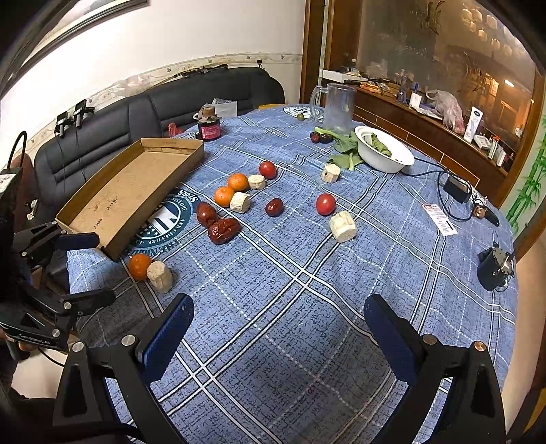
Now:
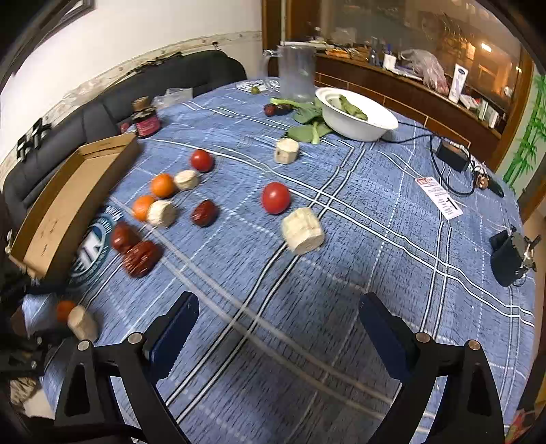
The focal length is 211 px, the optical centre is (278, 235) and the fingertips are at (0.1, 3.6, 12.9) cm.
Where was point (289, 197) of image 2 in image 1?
[335, 205]
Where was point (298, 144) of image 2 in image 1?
[340, 169]
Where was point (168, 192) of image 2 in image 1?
[242, 187]
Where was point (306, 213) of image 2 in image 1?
[346, 214]
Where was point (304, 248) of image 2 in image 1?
[343, 237]
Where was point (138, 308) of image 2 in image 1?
[219, 264]
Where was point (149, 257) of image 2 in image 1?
[232, 230]
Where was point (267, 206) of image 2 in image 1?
[319, 208]
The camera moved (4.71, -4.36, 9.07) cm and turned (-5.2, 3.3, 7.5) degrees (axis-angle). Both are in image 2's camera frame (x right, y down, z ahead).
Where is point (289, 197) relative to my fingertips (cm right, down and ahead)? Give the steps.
Same point in image 1: (335, 205)
Lens distortion: too large to triangulate
Depth by eye ≈ 21.0 cm
Right of the camera = (x - centre x) × depth / focal length = (289 - 278) × 21.0 / 211 = 1.1 cm
Down from the camera = (y - centre y) × depth / focal length = (197 - 235) × 21.0 / 211 = -3.8 cm
From the fingertips = (right, down, depth) - fingertips = (1.1, -3.8, 21.0) - (0.1, 3.6, 12.9) = (1.0, -7.4, 8.1) cm
Would closing now pinch that exact spot? no
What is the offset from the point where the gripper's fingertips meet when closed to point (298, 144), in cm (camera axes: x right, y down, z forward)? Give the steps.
Same point in image 1: (340, 169)
Lens distortion: too large to triangulate
Depth by eye ≈ 26.5 cm
Right of the camera ≈ 2.8 cm
Down from the camera ≈ -12.2 cm
From the fingertips = (right, down, depth) - fingertips = (2.8, -12.2, 26.5) - (0.1, 3.6, 12.9) = (2.7, -15.8, 13.6) cm
Would closing now pinch that exact spot? no
